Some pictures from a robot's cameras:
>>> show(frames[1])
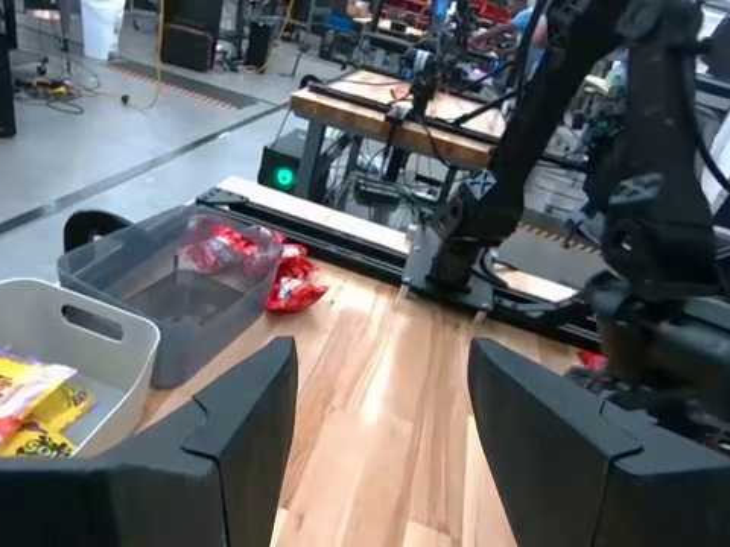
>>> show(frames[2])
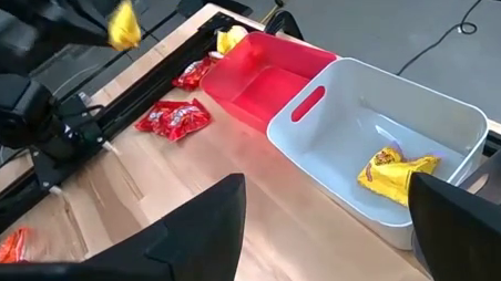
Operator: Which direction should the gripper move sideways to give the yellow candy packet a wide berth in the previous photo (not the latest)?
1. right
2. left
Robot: 1
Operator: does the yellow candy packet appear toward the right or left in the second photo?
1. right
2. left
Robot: 1
